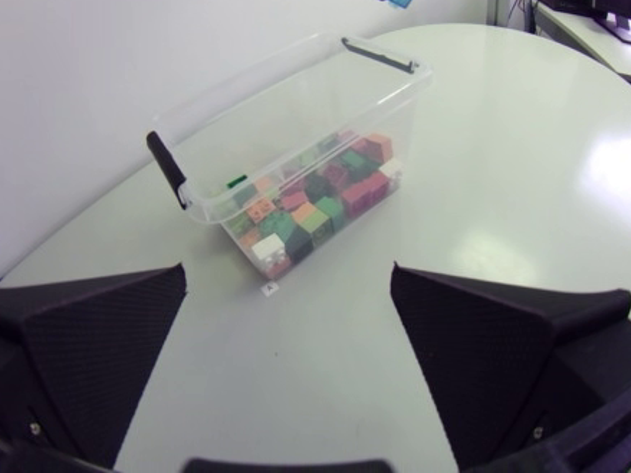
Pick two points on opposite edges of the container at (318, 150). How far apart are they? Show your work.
Real size ~ 23.0 cm
Opposite edges: (263, 62), (350, 222)
Size in the image = sqrt((350 - 263)**2 + (222 - 62)**2) = 182 px
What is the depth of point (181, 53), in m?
0.544
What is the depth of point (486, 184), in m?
0.400
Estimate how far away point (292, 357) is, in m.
0.311
